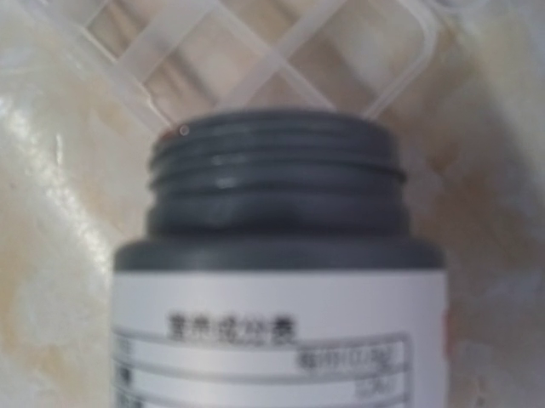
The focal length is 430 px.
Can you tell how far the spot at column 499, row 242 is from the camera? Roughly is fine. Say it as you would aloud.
eleven centimetres
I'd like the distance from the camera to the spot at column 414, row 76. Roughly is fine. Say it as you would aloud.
eleven centimetres
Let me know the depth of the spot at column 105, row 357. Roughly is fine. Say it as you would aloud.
thirteen centimetres
